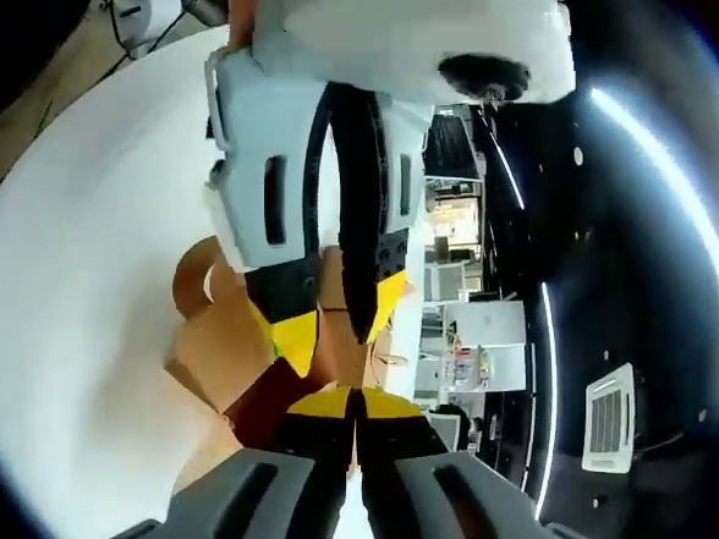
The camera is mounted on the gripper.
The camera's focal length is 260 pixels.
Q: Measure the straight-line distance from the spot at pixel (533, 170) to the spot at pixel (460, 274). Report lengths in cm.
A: About 259.6 centimeters.
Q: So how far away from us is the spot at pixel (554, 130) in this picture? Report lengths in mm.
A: About 2422 millimeters.
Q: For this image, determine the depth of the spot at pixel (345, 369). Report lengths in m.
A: About 0.269 meters.
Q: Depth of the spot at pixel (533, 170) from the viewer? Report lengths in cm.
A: About 336.5 centimeters.
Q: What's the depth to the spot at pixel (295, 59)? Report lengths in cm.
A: About 4.4 centimeters.
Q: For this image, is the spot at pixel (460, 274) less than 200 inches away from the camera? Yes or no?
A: Yes.
